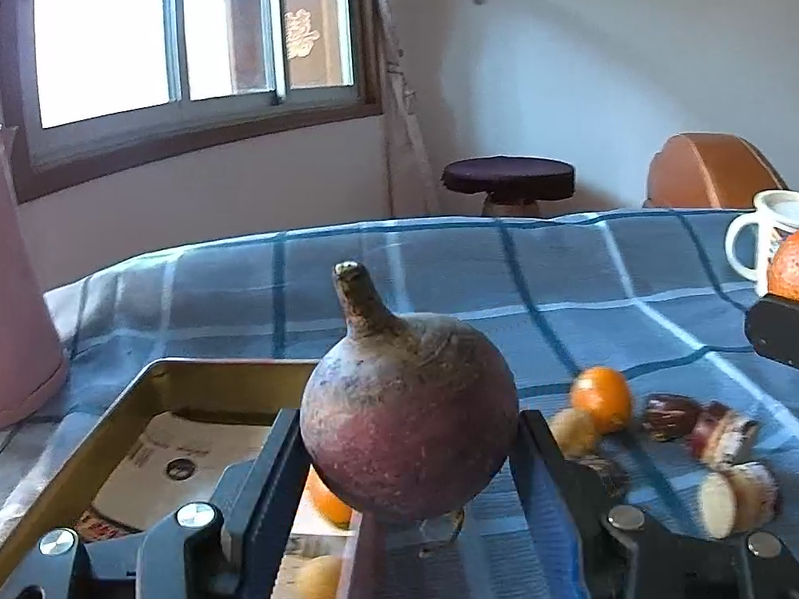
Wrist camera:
Putting the printed white mug into the spot the beet currently occupies means moving it which way in the image, left or right? left
With image x growing to the right, if the target is the beet and the gripper is at the printed white mug, is the error (target x minus gripper x) positive or negative? negative
Does the printed white mug fail to be farther from the lens than the beet? no
